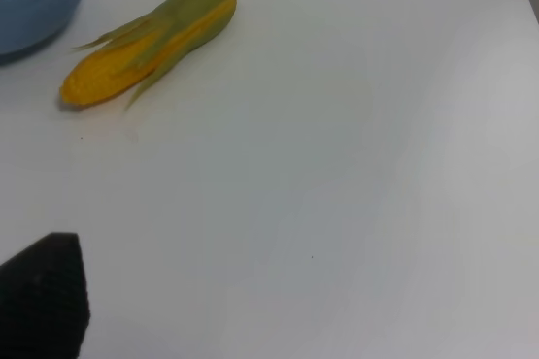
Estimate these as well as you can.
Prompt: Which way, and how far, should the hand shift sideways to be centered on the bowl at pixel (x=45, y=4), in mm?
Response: Left: 216 millimeters

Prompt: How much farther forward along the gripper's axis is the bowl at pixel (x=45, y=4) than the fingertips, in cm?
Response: About 38.3 centimeters

